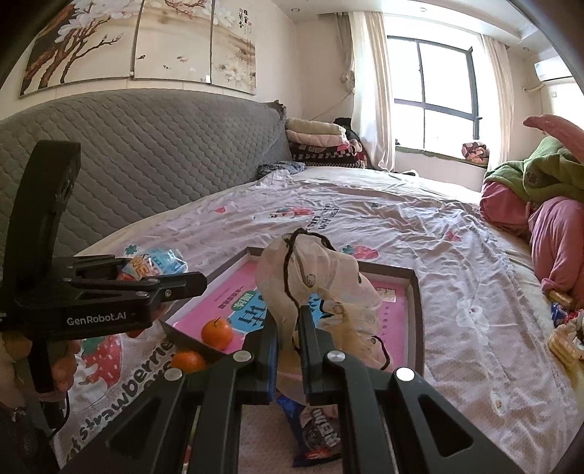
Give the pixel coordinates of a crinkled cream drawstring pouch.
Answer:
(321,288)

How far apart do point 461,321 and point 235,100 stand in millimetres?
1562

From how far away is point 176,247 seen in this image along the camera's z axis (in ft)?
1.57

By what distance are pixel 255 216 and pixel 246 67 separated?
165.8 centimetres

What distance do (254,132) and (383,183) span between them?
35.15 inches

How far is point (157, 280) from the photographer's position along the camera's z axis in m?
0.13

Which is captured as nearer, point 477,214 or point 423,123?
point 477,214

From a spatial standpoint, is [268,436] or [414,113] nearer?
[268,436]

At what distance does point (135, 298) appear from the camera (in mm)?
94

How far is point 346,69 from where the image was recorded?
198.6 cm

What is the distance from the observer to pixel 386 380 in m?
0.07

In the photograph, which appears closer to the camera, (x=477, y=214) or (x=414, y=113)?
(x=477, y=214)

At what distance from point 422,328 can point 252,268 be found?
0.30 meters

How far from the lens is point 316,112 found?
2373 mm

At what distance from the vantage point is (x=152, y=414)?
0.05 meters

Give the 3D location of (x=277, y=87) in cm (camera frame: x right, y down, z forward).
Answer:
(-12.6, -176.4, 186.3)

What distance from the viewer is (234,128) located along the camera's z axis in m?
1.15

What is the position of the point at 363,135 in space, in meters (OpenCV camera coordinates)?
(0.838, -1.377, 2.198)
